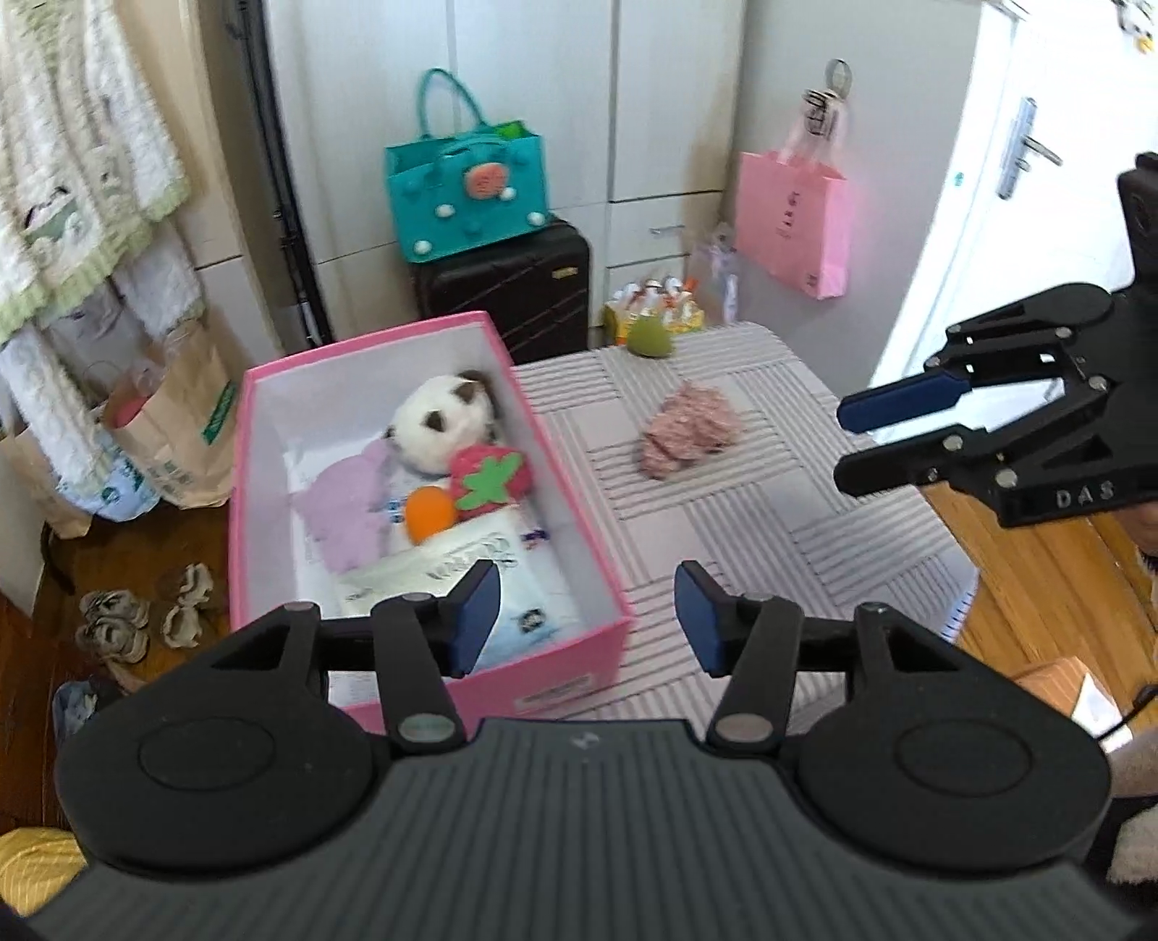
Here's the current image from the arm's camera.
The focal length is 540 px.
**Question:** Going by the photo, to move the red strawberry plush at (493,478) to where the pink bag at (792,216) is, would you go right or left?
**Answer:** Right.

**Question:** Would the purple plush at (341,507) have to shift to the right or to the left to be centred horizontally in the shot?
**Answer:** Right.

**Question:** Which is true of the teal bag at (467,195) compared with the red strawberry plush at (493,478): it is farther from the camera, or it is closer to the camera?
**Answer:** Farther.

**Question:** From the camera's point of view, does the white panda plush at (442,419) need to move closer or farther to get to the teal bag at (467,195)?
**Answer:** Farther.

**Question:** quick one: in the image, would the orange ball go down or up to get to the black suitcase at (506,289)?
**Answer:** Up.

